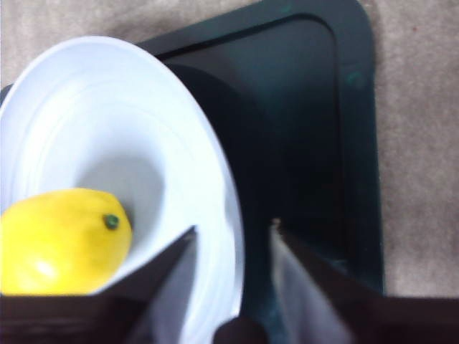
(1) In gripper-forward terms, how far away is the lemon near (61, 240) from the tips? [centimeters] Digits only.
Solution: 1.1
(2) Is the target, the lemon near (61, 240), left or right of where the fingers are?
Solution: left
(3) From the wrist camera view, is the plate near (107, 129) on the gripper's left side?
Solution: Yep
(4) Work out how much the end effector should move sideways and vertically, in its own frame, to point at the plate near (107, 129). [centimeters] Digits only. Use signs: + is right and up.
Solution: [-7.1, 2.9]
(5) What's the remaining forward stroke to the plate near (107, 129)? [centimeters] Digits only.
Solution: 7.0
